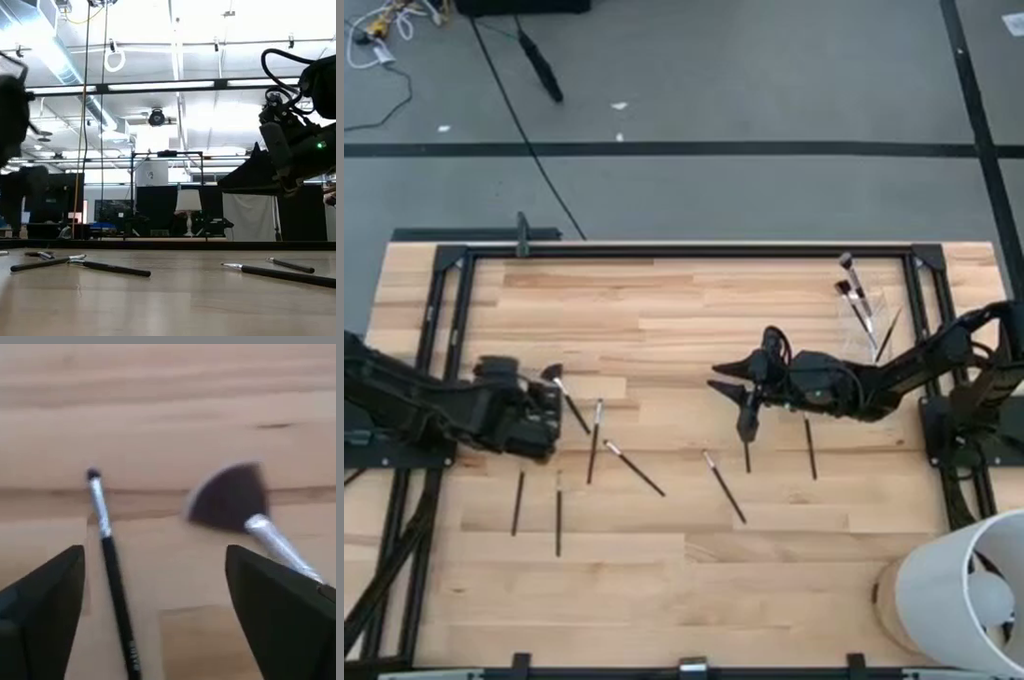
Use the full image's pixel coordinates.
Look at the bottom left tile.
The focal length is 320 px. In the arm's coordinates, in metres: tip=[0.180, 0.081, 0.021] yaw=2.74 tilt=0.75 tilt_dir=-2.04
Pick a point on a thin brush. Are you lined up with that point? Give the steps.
Thin brush: at (110, 571)
Spot straight below the gripper: (147, 579)
Offset right in the image ≈ -0.016 m
Offset up in the image ≈ 0.003 m
Image right, in the arm's axes = (cos(yaw), sin(yaw)) = (cos(2.74), sin(2.74)) = (-0.920, 0.391)
Image up, in the arm's axes = (-sin(yaw), cos(yaw)) = (-0.391, -0.920)
Move = offset right · image right + offset up · image up = -0.016 · (-0.920, 0.391) + 0.003 · (-0.391, -0.920) = (0.014, -0.009) m
New position = tip + move = (0.180, 0.081) + (0.014, -0.009) = (0.194, 0.072) m
Distance to move = √(0.014² + (-0.009)²) = 0.017 m
Lined up (within 0.02 m)? 0.017 < 0.02, so yes
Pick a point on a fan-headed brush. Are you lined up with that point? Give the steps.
Fan-headed brush: at (243, 513)
Spot straight below the gripper: (147, 579)
Offset right in the image ≈ 0.048 m
Offset up in the image ≈ 0.031 m
Image right, in the arm's axes = (cos(yaw), sin(yaw)) = (cos(2.74), sin(2.74)) = (-0.920, 0.391)
Image up, in the arm's axes = (-sin(yaw), cos(yaw)) = (-0.391, -0.920)
Move = offset right · image right + offset up · image up = 0.048 · (-0.920, 0.391) + 0.031 · (-0.391, -0.920) = (-0.056, -0.010) m
New position = tip + move = (0.180, 0.081) + (-0.056, -0.010) = (0.124, 0.071) m
Distance to move = √((-0.056)² + (-0.010)²) = 0.057 m
Lined up (within 0.02 m)? 0.057 ≥ 0.02, so no
